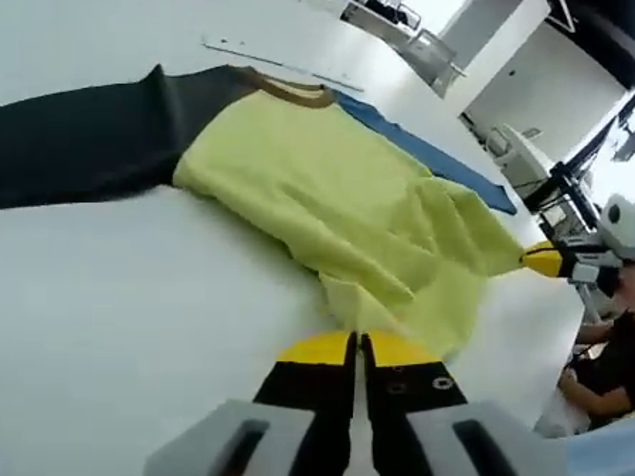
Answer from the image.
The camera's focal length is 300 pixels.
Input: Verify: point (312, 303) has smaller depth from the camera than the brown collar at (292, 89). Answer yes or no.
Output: yes
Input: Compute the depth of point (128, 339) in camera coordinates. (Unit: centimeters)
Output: 12.9 cm
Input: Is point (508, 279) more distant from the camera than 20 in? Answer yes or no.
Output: no
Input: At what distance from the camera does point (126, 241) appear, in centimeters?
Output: 15.6 cm
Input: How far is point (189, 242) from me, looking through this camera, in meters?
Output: 0.179 m
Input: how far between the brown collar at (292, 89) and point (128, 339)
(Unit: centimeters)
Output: 33.3 cm
